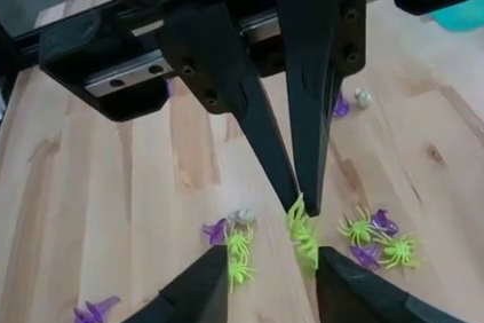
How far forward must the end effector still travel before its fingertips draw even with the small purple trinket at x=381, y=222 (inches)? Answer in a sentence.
The forward offset of the small purple trinket at x=381, y=222 from the gripper's fingertips along the gripper's pointing direction is 5.9 in.
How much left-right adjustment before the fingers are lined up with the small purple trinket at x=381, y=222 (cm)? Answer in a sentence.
To be in line with the small purple trinket at x=381, y=222, the fingertips should slide 8.8 cm right.
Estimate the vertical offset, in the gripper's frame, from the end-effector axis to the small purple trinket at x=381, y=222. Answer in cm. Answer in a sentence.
The gripper's vertical error to the small purple trinket at x=381, y=222, expressed in its own frame, is 5.0 cm down.
